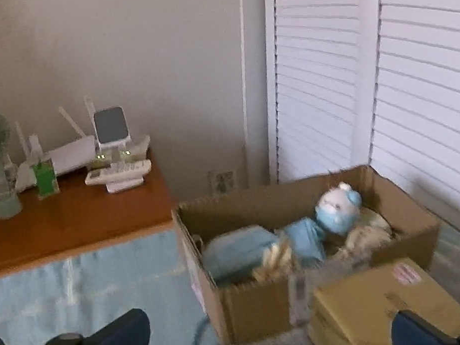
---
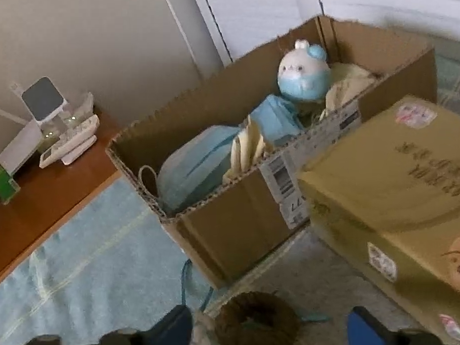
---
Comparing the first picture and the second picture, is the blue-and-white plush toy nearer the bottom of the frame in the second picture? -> no
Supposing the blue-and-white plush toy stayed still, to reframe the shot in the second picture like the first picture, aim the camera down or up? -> up
